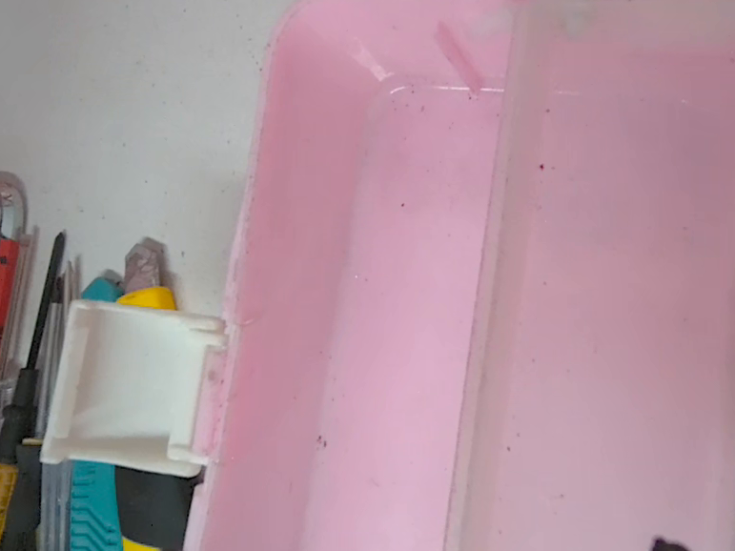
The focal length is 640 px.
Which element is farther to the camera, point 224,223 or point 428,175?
point 224,223

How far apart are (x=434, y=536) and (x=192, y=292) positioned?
15.2 centimetres

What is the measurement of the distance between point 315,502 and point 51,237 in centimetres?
19.9

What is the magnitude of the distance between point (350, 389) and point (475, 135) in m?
0.110

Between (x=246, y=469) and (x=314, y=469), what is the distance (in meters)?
0.049

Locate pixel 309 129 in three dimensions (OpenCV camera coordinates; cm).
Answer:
(-2.1, -5.2, 23.8)

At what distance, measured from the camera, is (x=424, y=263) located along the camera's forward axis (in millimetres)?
260

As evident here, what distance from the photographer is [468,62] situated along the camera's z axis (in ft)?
0.760

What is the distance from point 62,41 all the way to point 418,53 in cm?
23.3

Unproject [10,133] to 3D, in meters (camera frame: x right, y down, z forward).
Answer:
(-0.202, -0.077, 0.375)

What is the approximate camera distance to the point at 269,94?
21.7 centimetres

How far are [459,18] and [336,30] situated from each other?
47mm

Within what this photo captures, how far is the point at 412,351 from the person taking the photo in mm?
260

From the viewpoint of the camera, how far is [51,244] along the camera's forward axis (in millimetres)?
355

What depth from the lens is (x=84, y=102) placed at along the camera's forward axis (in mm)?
353

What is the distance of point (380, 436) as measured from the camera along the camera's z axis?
264mm

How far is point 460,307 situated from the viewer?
0.830 feet

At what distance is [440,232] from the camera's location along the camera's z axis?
0.258m

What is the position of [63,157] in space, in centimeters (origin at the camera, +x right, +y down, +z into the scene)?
(-16.4, -6.1, 35.7)
